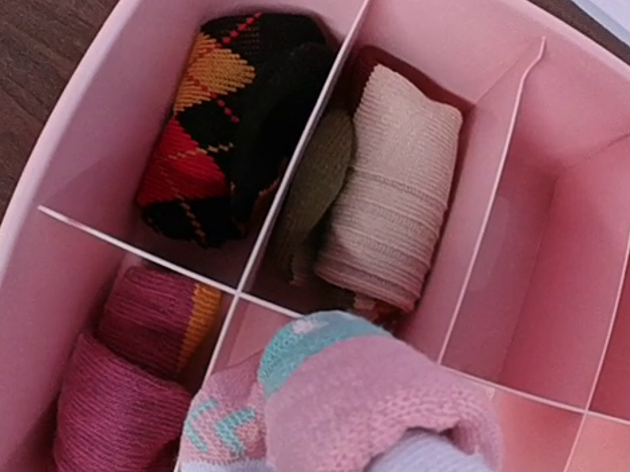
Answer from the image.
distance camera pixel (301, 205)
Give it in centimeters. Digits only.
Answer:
14.8
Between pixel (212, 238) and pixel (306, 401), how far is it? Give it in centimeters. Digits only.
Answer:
10.3
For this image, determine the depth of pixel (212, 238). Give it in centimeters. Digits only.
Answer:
16.4
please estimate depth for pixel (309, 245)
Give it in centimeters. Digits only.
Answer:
16.5
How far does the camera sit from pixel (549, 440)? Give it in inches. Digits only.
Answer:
5.4
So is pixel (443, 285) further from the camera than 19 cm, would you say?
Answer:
No
